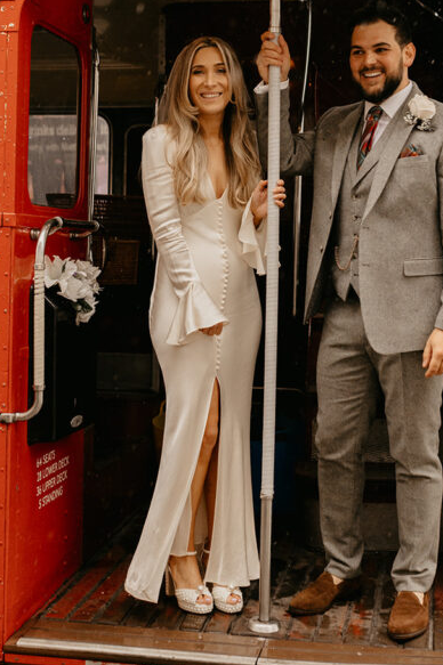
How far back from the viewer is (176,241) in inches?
146

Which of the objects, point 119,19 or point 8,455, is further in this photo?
point 119,19

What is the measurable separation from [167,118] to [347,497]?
1563mm

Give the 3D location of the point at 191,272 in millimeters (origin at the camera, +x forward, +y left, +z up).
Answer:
(3719, 108, 216)

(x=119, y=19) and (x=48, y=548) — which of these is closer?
(x=48, y=548)

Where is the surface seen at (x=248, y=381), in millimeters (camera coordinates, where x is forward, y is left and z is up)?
(3988, -102, -184)

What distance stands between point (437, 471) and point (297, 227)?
1518 mm

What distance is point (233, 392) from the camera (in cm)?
394

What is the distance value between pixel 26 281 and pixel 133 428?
2014 mm

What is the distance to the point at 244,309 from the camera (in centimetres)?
392

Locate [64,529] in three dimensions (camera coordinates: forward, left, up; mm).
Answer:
(3999, 582, -730)

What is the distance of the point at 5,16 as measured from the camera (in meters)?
3.41

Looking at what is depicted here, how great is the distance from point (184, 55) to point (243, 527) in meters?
1.79

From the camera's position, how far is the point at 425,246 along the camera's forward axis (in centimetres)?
361

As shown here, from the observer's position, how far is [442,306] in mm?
3538

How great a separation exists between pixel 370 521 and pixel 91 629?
4.67 ft

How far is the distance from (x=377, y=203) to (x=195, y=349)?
0.85 meters

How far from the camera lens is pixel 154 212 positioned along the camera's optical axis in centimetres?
374

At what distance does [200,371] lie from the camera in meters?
3.86

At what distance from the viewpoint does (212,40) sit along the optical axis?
12.5 ft

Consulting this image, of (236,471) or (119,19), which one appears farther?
(119,19)
